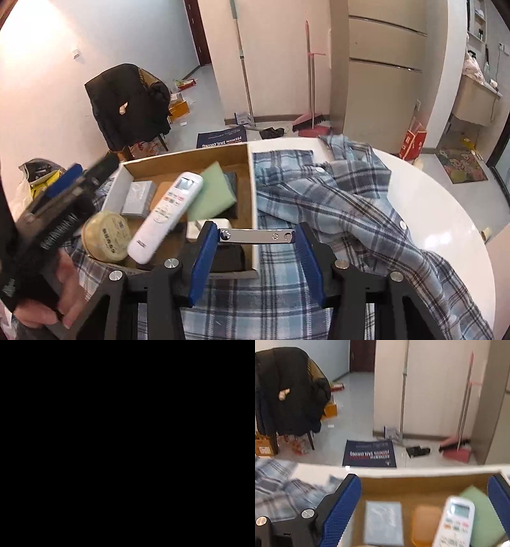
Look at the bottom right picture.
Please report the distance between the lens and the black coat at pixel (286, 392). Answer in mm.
Roughly 1137 mm.
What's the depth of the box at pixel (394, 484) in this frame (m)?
Roughly 0.260 m.
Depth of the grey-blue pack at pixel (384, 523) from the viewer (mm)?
Roughly 214 mm.
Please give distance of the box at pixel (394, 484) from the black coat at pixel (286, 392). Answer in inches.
Roughly 46.9 in.
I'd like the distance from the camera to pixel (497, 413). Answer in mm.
Roughly 1036 mm.
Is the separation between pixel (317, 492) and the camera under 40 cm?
Yes.
